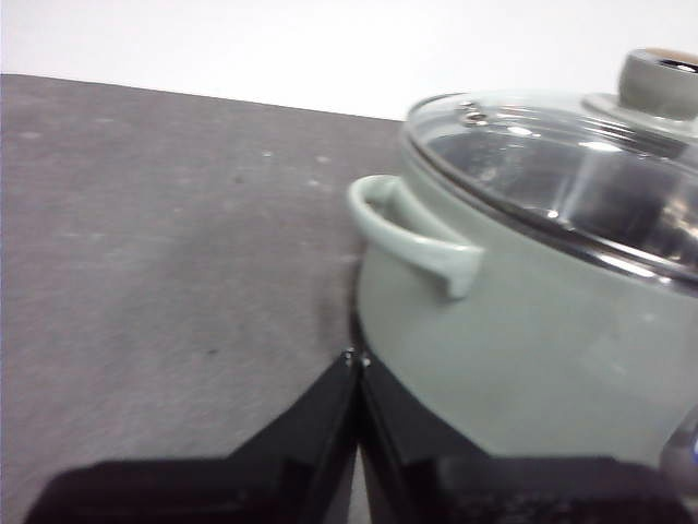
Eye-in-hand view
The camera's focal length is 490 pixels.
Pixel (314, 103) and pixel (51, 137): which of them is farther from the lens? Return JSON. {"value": "pixel (314, 103)"}
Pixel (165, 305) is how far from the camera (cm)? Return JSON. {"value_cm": 31.9}
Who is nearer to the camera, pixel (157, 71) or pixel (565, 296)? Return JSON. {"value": "pixel (565, 296)"}
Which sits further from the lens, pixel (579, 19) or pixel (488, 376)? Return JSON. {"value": "pixel (579, 19)"}
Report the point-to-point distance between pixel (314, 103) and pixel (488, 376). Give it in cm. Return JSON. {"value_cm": 59.8}
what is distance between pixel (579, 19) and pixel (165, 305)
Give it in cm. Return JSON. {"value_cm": 68.8}
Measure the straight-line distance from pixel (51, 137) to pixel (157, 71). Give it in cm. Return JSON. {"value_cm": 23.8}
